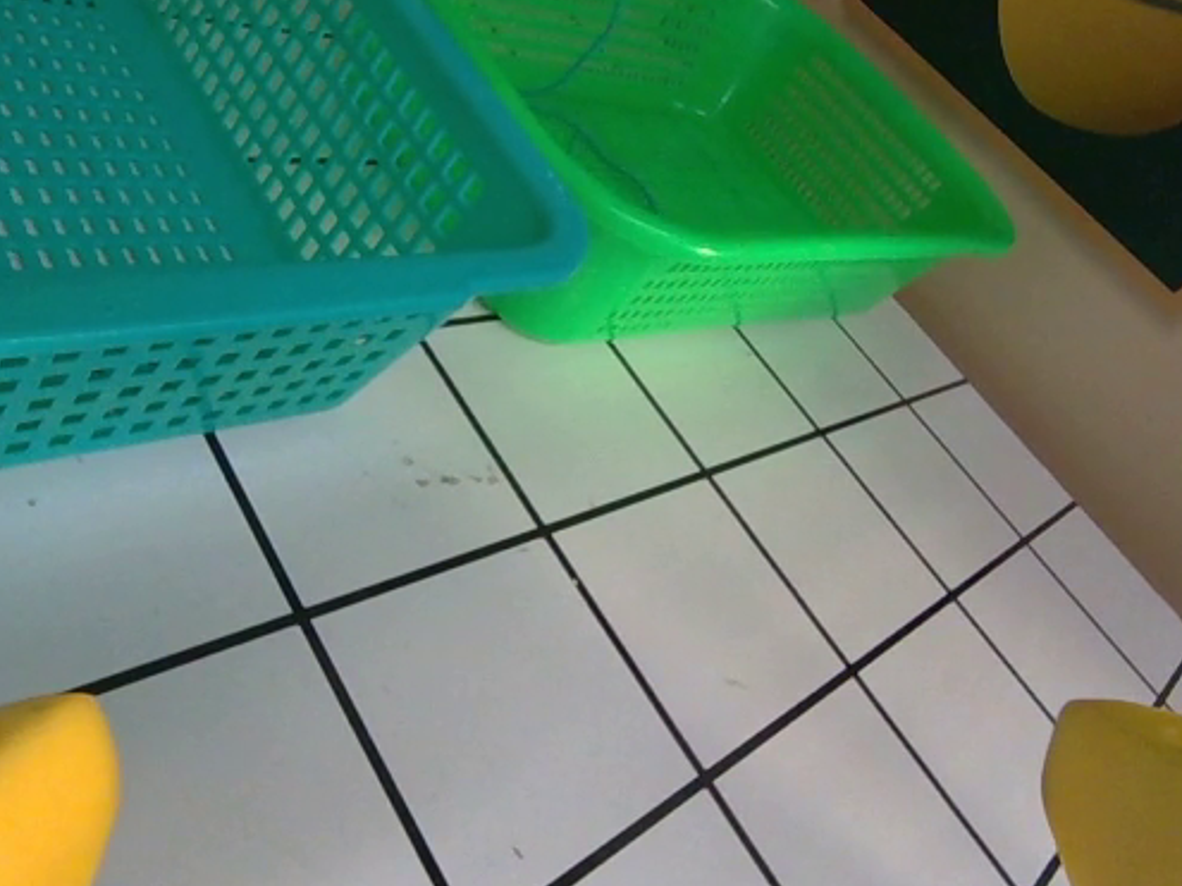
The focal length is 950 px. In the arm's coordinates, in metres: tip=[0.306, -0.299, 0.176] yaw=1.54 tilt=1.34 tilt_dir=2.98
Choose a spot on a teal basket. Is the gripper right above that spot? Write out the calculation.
Teal basket: pixel (156, 163)
Going straight down, the gripper lands: below the picture
Error right in the picture: about -0.097 m
Error up in the picture: about 0.282 m
Picture right, in the arm's axes = (cos(yaw), sin(yaw)) = (cos(1.54), sin(1.54)) = (0.031, 1.000)
Picture up, in the arm's axes = (-sin(yaw), cos(yaw)) = (-1.000, 0.031)
Move = error right * picture right + error up * picture up = -0.097 * (0.031, 1.000) + 0.282 * (-1.000, 0.031) = (-0.285, -0.088) m
Target = tip + move = (0.306, -0.299) + (-0.285, -0.088) = (0.021, -0.387) m
Length of the move = sqrt((-0.285)^2 + (-0.088)^2) = 0.298 m
Lined up (within 0.02 m)? 0.298 >= 0.02, so no
